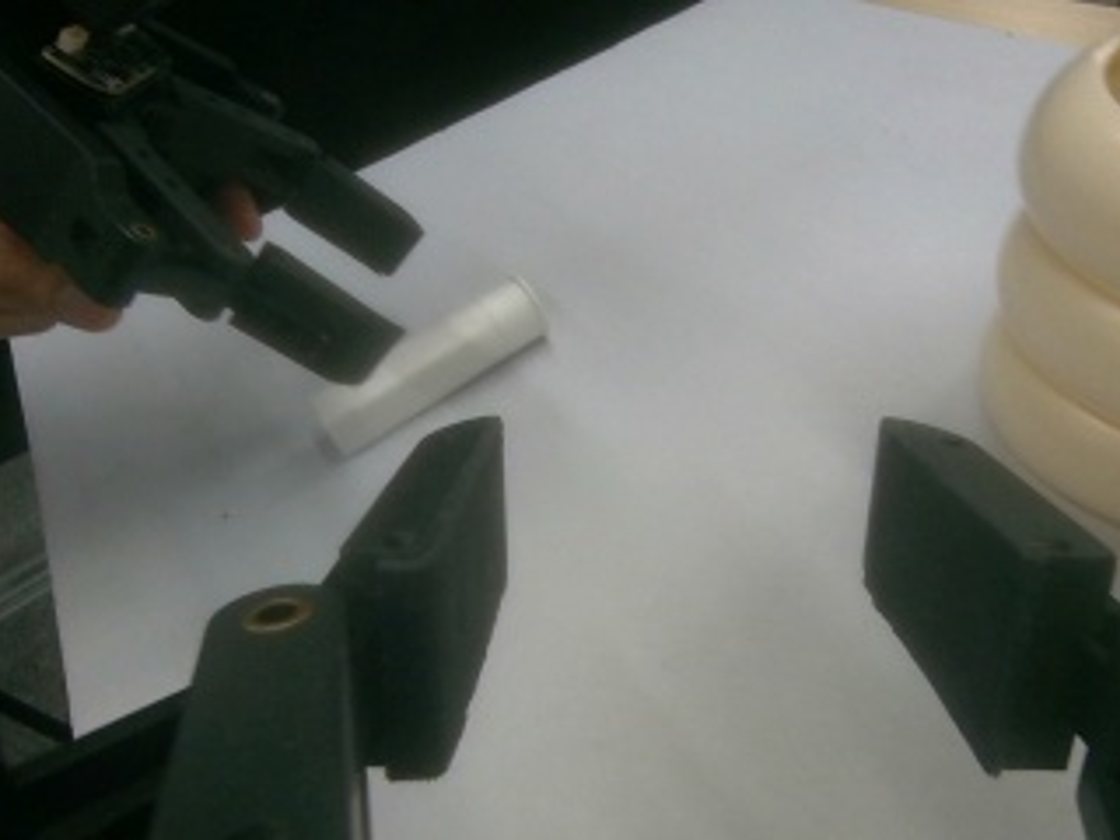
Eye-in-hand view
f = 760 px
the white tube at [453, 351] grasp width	2.4 centimetres
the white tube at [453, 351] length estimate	8.8 centimetres
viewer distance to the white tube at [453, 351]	27.6 centimetres
